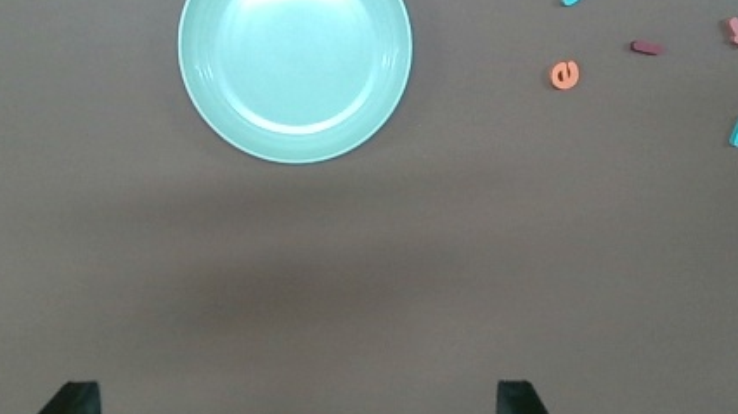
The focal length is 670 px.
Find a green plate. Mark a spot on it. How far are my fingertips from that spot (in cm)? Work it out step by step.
Where the fingertips would meet: at (301, 394), depth ~ 16.4 cm
Green plate: at (295, 45), depth ~ 59.0 cm
Ahead = object depth - fingertip depth = 59.0 - 16.4 = 42.6 cm
Right of the fingertips ~ -3.2 cm
Down from the fingertips ~ -14.6 cm
Total distance = sqrt(ahead**2 + right**2 + down**2) = sqrt(42.6**2 + (-3.2)**2 + (-14.6)**2) = 45.1 cm
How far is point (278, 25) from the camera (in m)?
0.585
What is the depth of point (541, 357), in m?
0.660
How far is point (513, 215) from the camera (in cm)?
63.4
